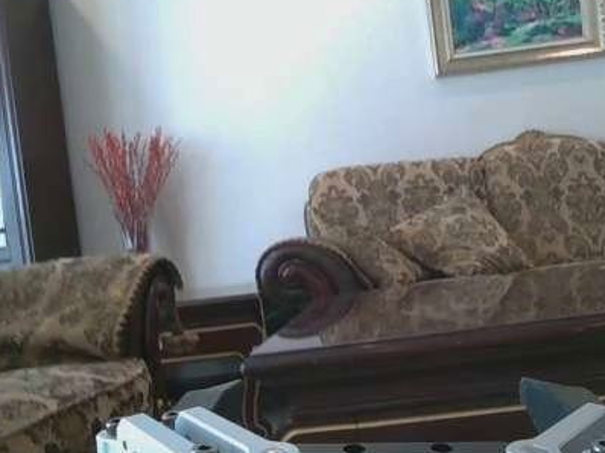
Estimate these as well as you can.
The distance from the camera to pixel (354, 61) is 2.81 metres.
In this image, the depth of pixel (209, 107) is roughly 2.89 metres.
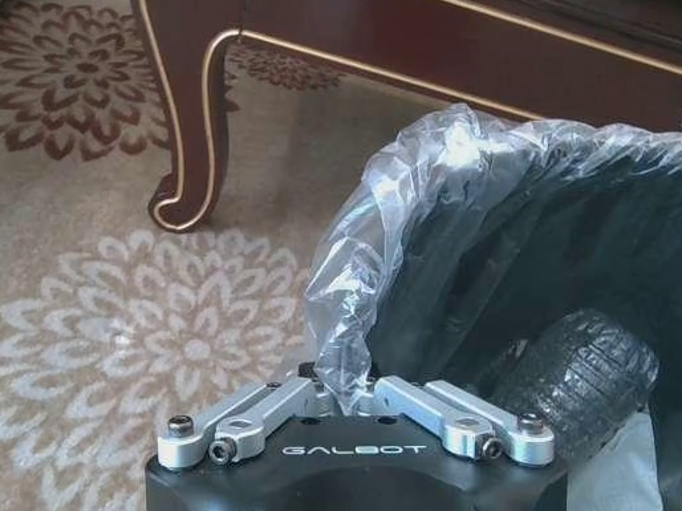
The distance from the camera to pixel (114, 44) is 1.07 metres.
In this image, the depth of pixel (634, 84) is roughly 0.57 metres.
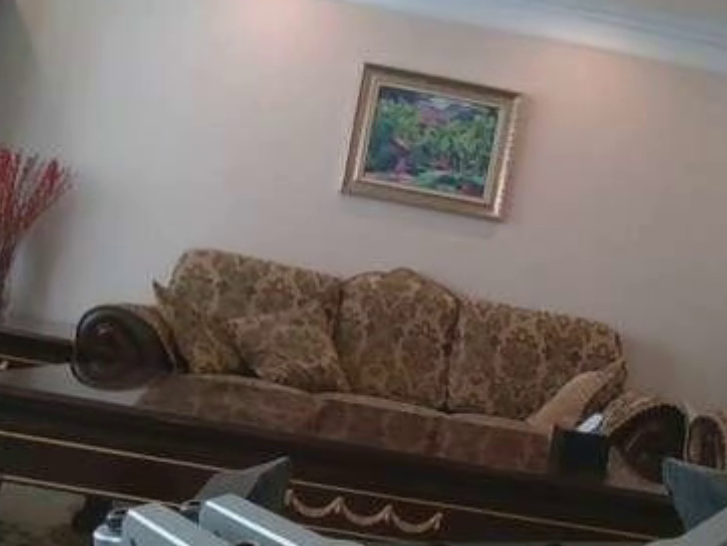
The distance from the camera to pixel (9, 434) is 1.73 metres.
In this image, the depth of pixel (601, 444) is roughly 1.83 metres.
